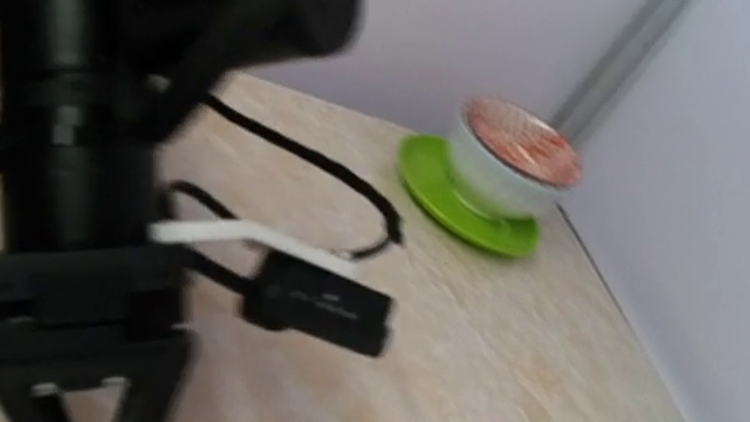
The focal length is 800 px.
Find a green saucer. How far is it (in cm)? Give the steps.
Pixel: (425, 166)
Endpoints: (402, 147), (525, 256)
Size in the image = sqrt((525 - 402)**2 + (256 - 147)**2) = 164 px
Physical size ~ 14.4 cm
Distance from the camera = focal length * physical size / size in the image = 800 * 14.4 / 164 = 70.2 cm
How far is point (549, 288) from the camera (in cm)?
67.8
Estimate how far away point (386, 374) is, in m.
0.49
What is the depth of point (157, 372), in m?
0.24
